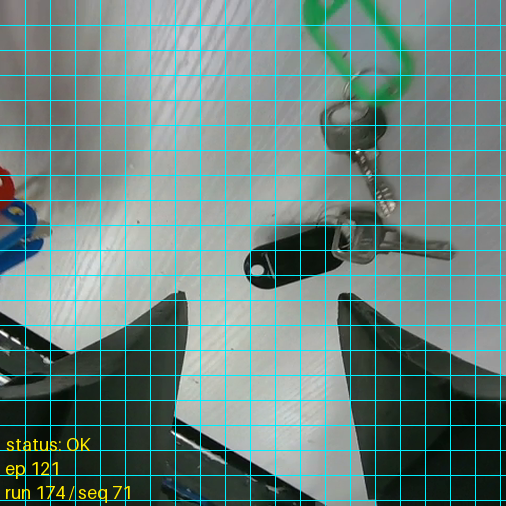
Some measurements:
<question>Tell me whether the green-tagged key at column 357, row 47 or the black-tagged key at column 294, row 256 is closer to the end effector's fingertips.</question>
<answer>the black-tagged key</answer>
